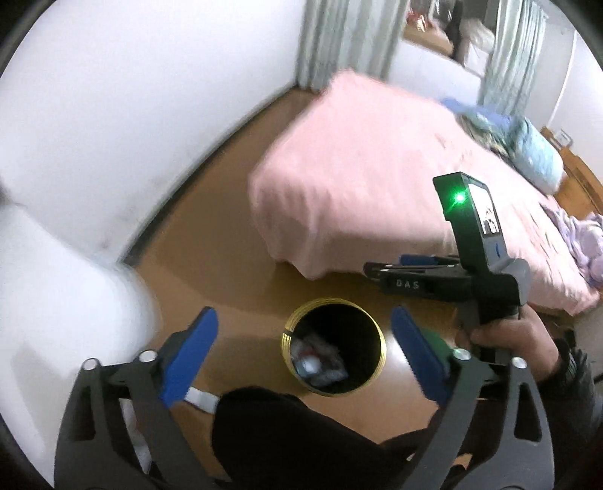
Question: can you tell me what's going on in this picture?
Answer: a wide-angle view of a bedroom shows a bed, a round bin on the floor, and a hand holding a black device with a glowing green light, with gripper fingers along the bottom edge.

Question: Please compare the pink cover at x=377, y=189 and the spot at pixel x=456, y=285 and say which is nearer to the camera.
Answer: the spot at pixel x=456, y=285

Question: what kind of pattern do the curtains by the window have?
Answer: vertical folds or stripes

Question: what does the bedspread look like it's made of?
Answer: soft fabric

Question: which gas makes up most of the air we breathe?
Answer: nitrogen

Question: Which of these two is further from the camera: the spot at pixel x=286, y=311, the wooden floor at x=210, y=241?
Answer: the wooden floor at x=210, y=241

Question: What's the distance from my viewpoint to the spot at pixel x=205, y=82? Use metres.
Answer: roughly 0.871m

